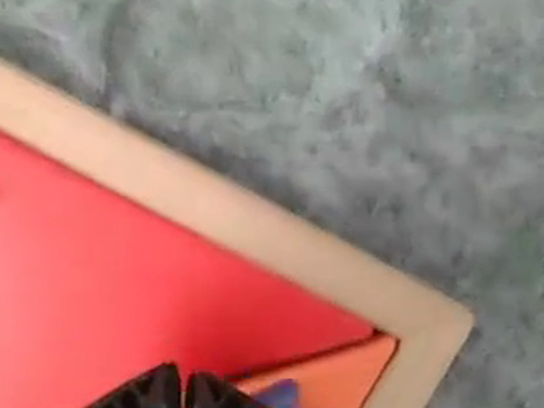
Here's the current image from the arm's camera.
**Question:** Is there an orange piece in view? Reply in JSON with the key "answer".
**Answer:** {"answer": "yes"}

**Question:** distance between the surface at (358,306) and the surface at (226,281)?
**Answer:** approximately 2.4 cm

**Question:** Let me know the depth of the surface at (226,281).
**Answer:** approximately 12.7 cm

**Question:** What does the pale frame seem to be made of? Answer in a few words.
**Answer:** Light-coloured wood

**Question:** What's the camera's distance to the red triangle located at (95,276)?
**Answer:** approximately 12.4 cm

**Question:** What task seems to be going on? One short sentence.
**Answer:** A gripper seems to be handling flat coloured pieces in a framed puzzle.

